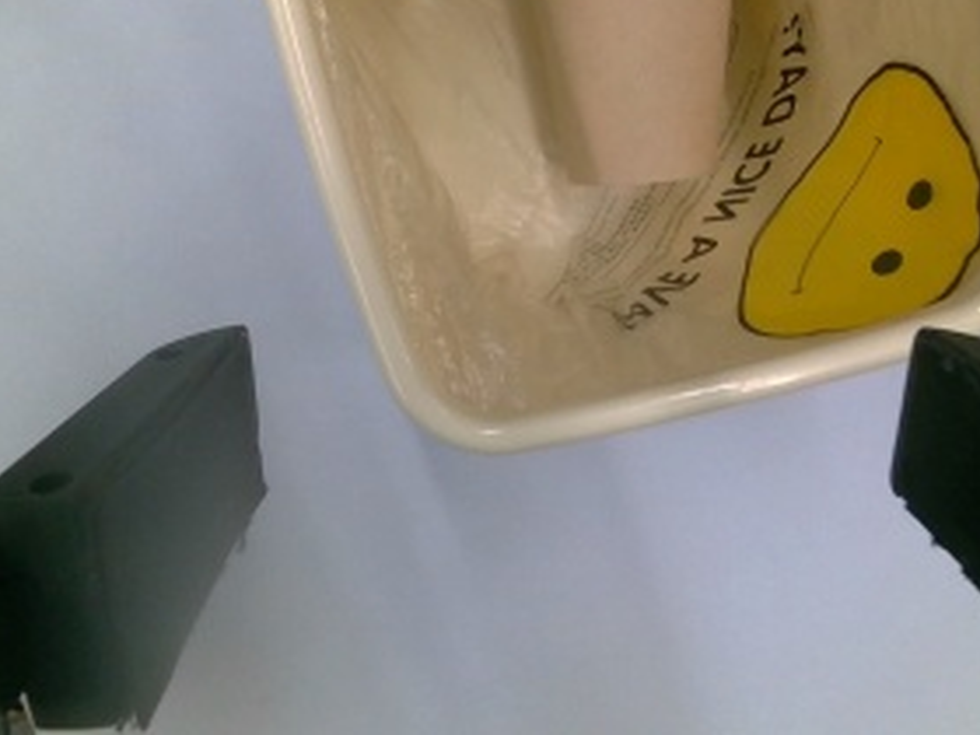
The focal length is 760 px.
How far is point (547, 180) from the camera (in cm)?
30.3
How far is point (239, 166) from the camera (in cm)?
31.1
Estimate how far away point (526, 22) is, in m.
0.291
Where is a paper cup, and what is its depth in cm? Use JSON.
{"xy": [652, 106], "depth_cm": 27.2}
